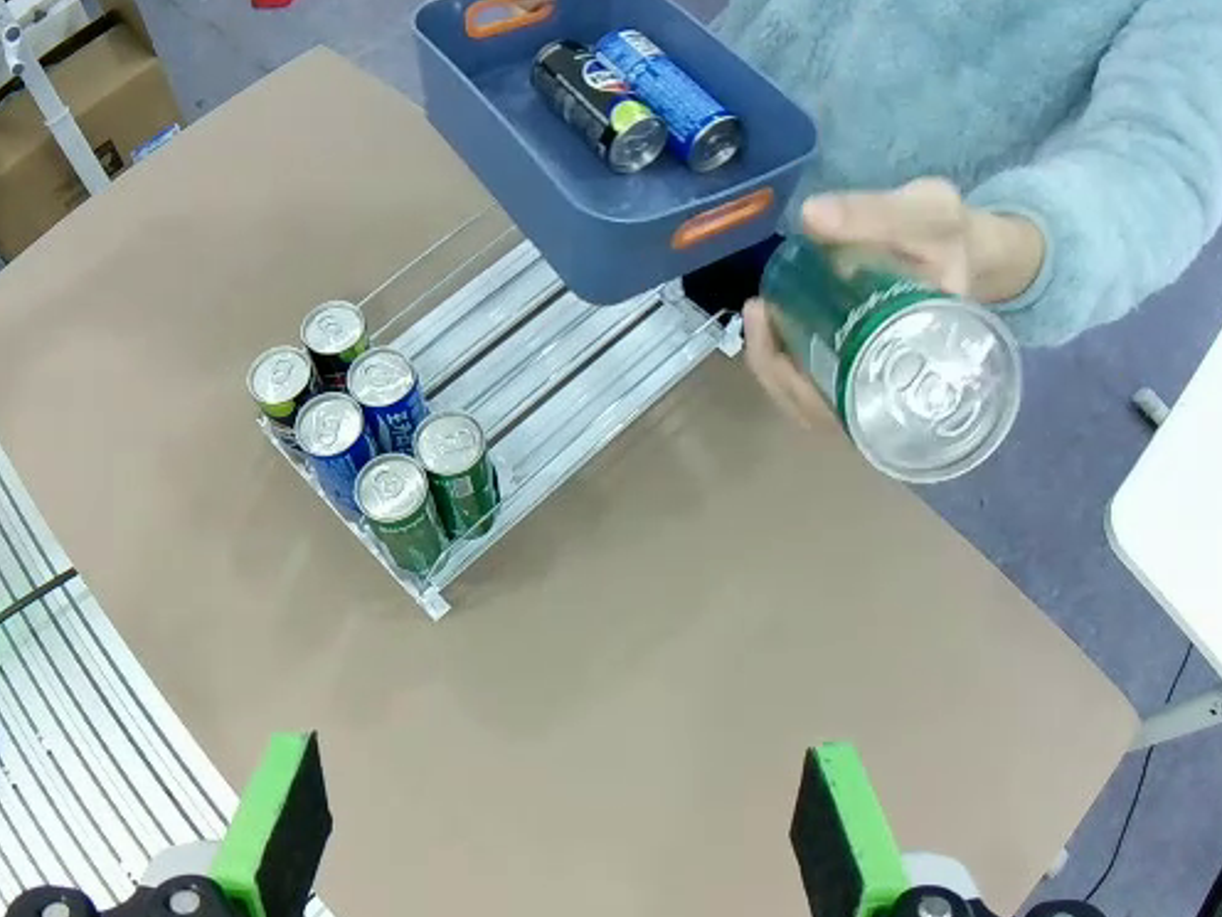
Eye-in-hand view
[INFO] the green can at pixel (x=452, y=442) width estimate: 4.6 centimetres.
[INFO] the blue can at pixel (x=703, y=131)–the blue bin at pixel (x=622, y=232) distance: 13.0 centimetres.
